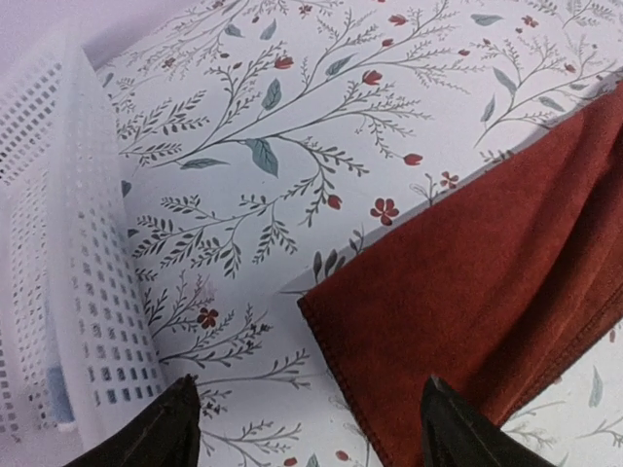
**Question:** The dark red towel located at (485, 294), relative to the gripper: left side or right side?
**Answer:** The dark red towel? right.

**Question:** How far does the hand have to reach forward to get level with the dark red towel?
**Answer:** 67 millimetres.

